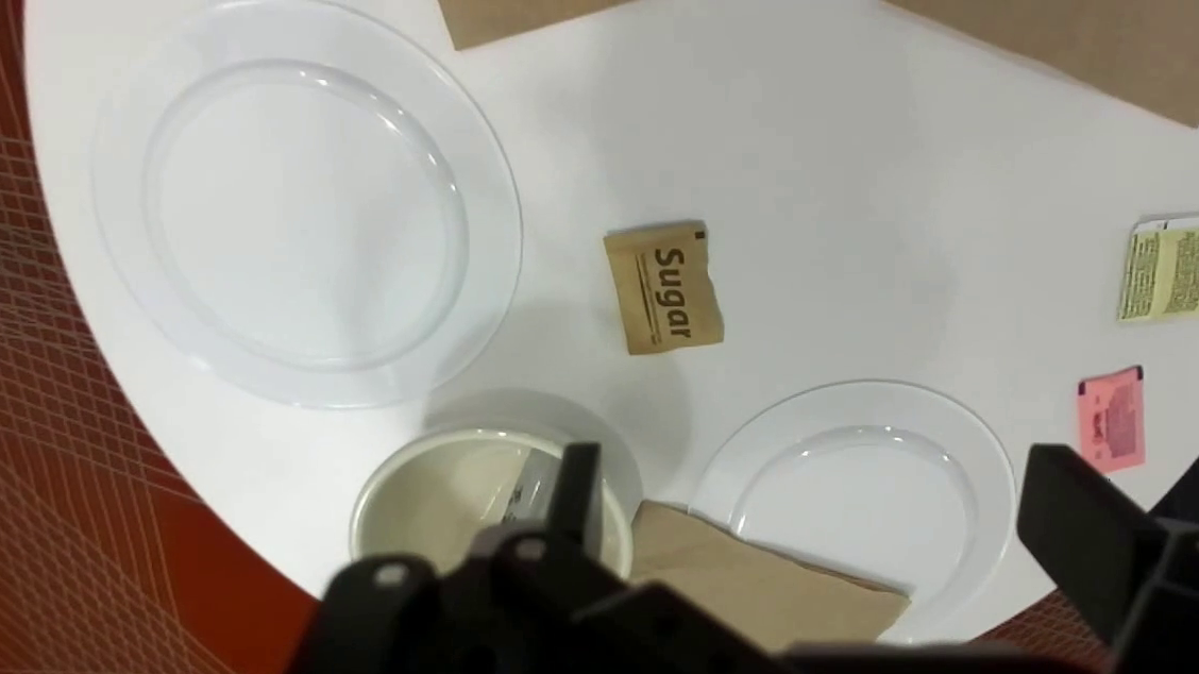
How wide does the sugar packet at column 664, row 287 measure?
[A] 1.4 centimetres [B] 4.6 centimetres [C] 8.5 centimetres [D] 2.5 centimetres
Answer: [B] 4.6 centimetres
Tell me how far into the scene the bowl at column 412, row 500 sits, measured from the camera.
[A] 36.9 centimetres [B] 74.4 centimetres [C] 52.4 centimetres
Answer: [A] 36.9 centimetres
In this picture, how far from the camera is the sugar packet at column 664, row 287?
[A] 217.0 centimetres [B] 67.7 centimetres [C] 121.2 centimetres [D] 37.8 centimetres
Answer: [D] 37.8 centimetres
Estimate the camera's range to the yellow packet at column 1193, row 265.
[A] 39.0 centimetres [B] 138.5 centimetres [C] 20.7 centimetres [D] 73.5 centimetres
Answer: [A] 39.0 centimetres
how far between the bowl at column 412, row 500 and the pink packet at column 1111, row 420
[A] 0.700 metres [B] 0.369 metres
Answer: [B] 0.369 metres
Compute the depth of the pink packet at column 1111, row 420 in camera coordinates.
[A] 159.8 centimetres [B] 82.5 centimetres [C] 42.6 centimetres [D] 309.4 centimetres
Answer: [C] 42.6 centimetres
